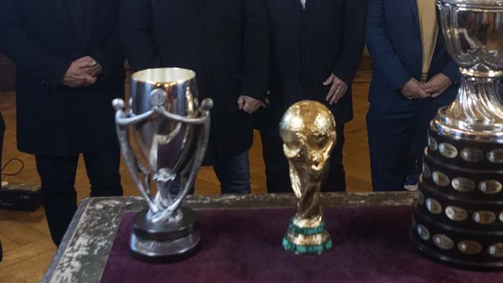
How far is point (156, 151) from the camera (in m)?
1.415
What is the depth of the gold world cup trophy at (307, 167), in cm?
140.7
